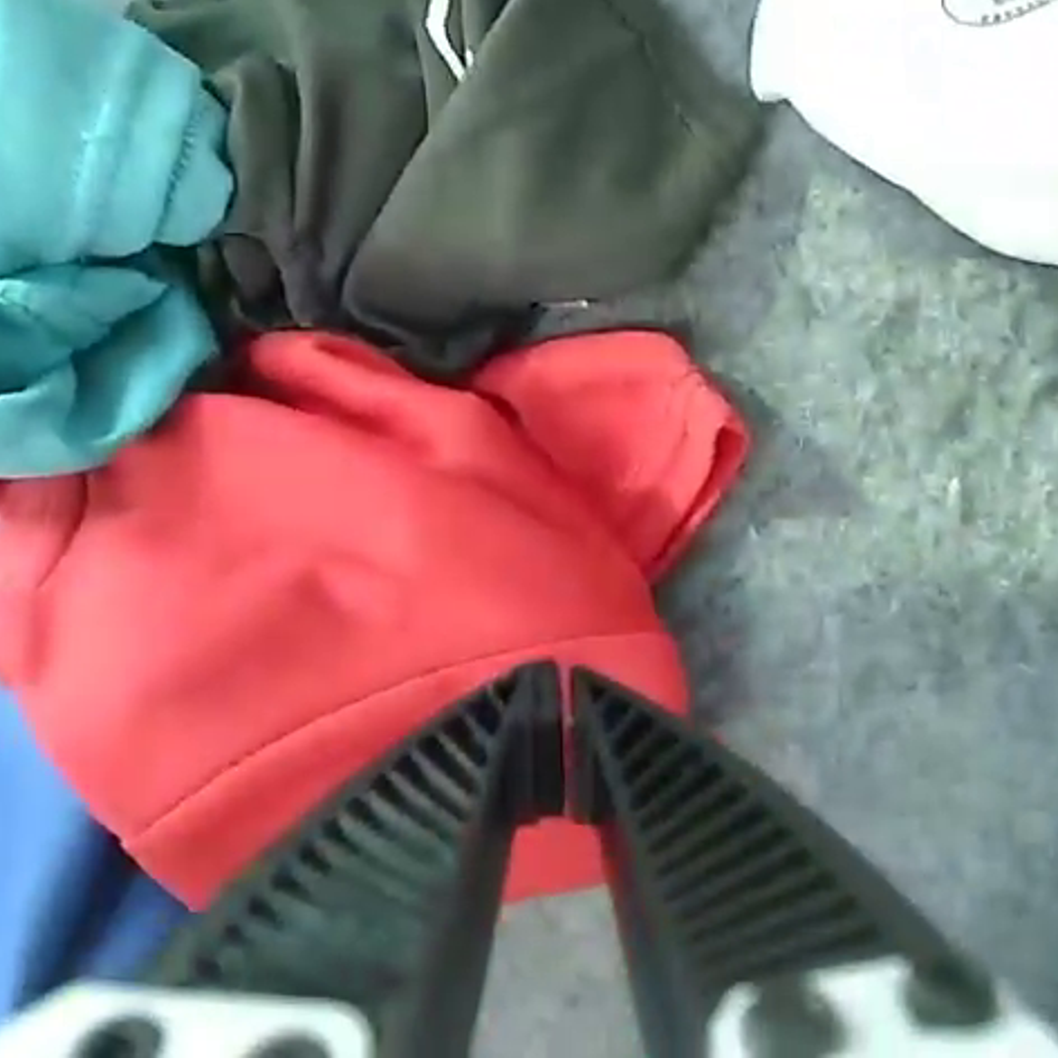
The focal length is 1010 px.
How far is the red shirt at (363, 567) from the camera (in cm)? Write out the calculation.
True span ≈ 16.5 cm
Opposite edges: (23, 706), (737, 415)
Span in pixels = √((737 - 23)² + (706 - 415)²) = 771 px
Depth = focal length · true span / span in pixels = 1010 · 16.5 / 771 = 21.6 cm
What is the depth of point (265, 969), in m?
0.08
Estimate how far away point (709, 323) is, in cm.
28.3
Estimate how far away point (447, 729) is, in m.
0.12
